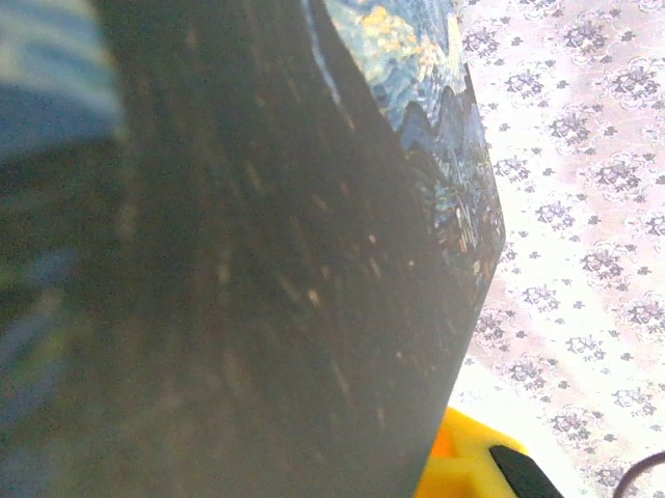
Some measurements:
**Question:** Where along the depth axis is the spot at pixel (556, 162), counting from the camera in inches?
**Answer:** 21.7

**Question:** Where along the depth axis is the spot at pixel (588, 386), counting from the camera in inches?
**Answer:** 21.8

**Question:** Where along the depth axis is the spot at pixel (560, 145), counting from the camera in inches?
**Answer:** 21.5

